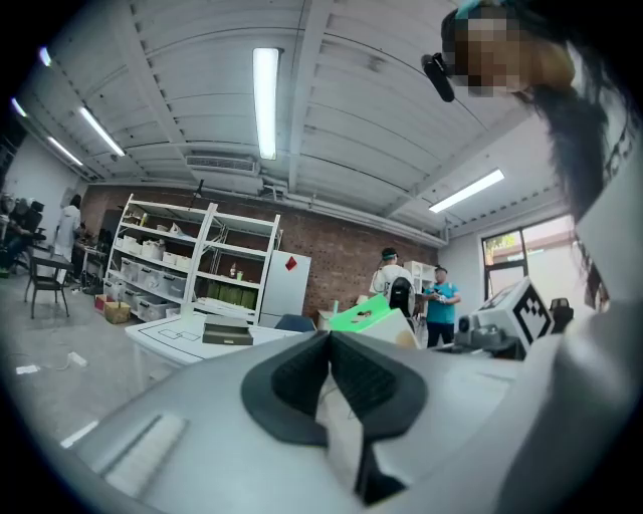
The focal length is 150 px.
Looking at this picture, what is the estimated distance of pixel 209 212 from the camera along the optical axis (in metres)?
1.807

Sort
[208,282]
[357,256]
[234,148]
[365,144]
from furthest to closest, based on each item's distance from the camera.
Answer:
[357,256], [208,282], [234,148], [365,144]

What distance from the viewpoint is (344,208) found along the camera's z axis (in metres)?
2.535

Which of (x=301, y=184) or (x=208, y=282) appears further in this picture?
(x=301, y=184)

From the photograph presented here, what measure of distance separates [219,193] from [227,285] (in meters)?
1.772

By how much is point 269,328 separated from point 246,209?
2.399 m

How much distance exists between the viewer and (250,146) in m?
1.755

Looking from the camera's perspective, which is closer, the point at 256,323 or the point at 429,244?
the point at 256,323

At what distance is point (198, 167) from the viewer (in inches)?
71.03

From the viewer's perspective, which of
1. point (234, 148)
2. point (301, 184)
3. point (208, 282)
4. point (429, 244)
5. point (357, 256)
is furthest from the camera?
point (429, 244)

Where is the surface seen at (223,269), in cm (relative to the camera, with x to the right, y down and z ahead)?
(-169.8, 21.3, 228.6)

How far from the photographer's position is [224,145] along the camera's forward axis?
165.7 centimetres

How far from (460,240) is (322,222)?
3279 mm

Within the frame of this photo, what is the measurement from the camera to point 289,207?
2.775 m

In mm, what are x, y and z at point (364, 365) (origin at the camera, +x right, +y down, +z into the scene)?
(19, 53, 63)

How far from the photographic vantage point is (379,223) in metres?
2.819

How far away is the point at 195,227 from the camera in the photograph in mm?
2293

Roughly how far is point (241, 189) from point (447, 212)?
13.184 ft

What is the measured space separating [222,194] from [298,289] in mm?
2413

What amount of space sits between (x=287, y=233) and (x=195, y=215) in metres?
1.573

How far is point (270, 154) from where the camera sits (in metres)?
1.520

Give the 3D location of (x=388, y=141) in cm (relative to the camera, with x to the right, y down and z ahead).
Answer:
(78.1, -141.6, 149.8)

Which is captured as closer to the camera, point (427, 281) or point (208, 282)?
point (208, 282)
